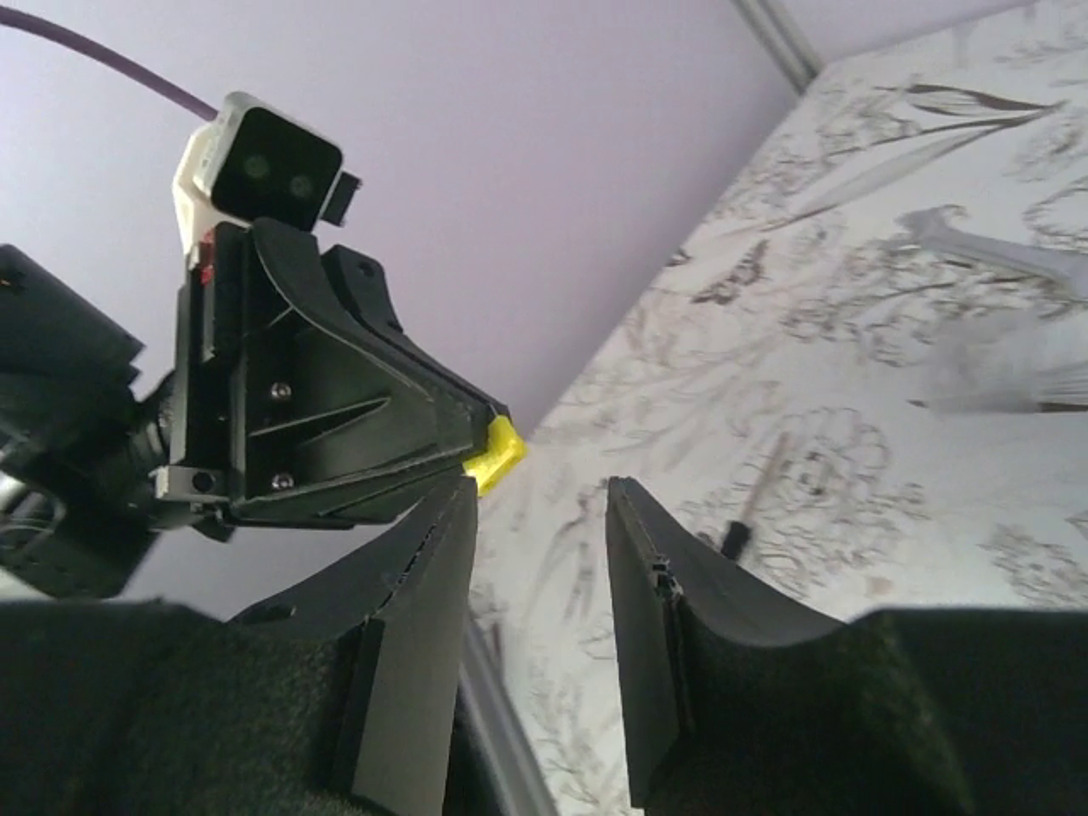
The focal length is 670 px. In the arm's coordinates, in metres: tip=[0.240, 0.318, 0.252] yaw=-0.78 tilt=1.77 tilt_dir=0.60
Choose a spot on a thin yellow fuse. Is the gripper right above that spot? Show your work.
Thin yellow fuse: at (495, 456)
Spot straight below the gripper: below the image
Error right in the image ≈ -0.010 m
Error up in the image ≈ 0.021 m
Image right, in the arm's axes = (cos(yaw), sin(yaw)) = (cos(-0.78), sin(-0.78)) = (0.711, -0.703)
Image up, in the arm's axes = (-sin(yaw), cos(yaw)) = (0.703, 0.711)
Move = error right × image right + error up × image up = -0.010 × (0.711, -0.703) + 0.021 × (0.703, 0.711) = (0.008, 0.022) m
Target = tip + move = (0.240, 0.318) + (0.008, 0.022) = (0.248, 0.340) m
Distance to move = √(0.008² + 0.022²) = 0.023 m
Lined up (within 0.02 m)? 0.023 ≥ 0.02, so no
